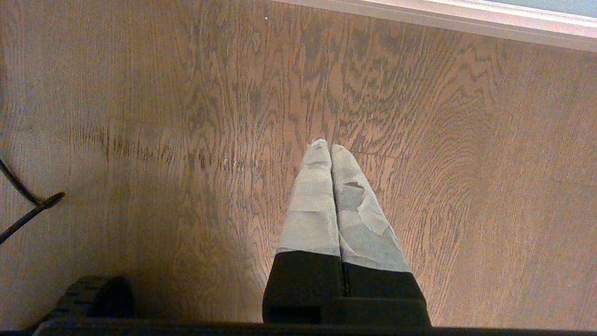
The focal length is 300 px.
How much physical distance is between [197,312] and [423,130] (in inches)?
21.90

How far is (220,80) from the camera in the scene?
20.02 inches

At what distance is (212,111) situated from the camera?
0.518 meters

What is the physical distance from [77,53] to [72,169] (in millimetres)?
201

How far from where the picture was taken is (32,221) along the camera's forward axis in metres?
0.551

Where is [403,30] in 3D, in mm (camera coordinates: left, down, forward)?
(-173, -233, 498)

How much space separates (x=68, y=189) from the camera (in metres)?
0.540

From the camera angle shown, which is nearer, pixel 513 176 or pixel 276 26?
pixel 276 26

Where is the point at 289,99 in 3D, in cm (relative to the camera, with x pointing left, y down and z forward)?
(1.9, -12.0, 51.7)

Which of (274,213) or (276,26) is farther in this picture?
(274,213)

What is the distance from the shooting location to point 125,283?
56.9 centimetres

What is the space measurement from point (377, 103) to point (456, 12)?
0.579 feet

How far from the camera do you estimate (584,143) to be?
0.553 metres

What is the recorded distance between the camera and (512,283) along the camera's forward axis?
60.5cm

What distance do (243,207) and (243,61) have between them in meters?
0.257

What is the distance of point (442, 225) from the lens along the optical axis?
0.574 meters

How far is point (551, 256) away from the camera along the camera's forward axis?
596 millimetres

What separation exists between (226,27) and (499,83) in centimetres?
48.2

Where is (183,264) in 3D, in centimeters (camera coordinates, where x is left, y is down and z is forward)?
(22.5, 18.3, 57.2)

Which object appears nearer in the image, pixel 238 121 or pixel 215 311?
pixel 238 121

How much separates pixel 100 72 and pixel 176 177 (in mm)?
216
